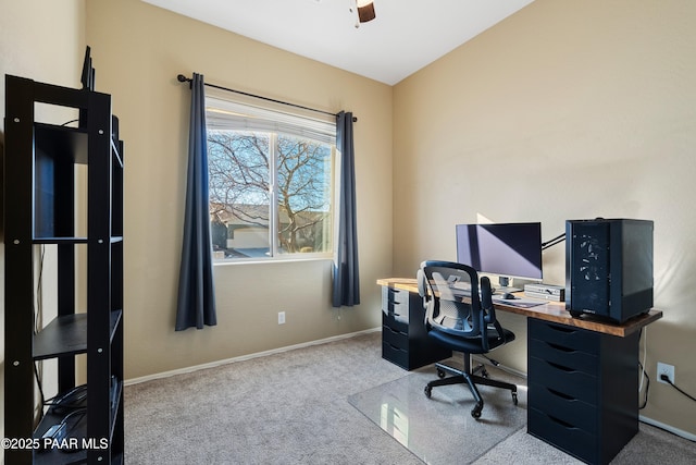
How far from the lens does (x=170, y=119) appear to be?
2.63 m

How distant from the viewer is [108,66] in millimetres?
2398

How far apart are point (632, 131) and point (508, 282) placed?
1.27 meters

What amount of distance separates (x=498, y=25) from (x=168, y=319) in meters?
3.65

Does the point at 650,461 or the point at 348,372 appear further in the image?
the point at 348,372

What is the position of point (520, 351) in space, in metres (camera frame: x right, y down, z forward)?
(1.39, 0.96, 2.64)

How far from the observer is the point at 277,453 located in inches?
68.1

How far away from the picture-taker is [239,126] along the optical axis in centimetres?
293

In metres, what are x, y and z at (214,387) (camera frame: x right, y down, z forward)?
(-0.99, 1.15, 2.45)

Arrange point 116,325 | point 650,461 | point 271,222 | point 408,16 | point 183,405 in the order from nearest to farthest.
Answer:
1. point 116,325
2. point 650,461
3. point 183,405
4. point 408,16
5. point 271,222

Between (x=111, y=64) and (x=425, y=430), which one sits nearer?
(x=425, y=430)

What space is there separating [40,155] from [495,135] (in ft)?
9.59

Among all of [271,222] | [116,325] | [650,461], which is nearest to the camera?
[116,325]

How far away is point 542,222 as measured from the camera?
250cm

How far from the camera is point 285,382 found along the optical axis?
2.52 meters

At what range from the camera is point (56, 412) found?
3.96 ft

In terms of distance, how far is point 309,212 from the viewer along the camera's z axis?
11.3ft

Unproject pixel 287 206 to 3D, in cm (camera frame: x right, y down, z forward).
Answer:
(-61, -26, 329)

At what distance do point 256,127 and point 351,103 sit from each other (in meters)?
1.15

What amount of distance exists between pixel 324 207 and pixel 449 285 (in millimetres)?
1779

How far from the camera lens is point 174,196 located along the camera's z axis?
265 centimetres

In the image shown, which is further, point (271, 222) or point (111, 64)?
point (271, 222)

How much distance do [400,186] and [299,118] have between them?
4.48ft
